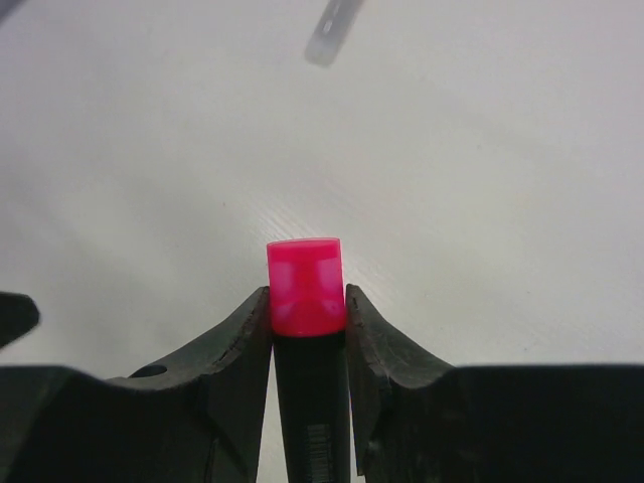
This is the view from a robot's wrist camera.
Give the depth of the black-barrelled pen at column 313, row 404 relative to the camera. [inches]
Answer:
I'd estimate 5.6 inches.
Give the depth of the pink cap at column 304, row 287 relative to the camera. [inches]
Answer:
I'd estimate 5.3 inches.
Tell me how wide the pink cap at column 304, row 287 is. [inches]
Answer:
1.0 inches
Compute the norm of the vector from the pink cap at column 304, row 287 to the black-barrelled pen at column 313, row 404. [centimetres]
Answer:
Somewhere around 4.4 centimetres.
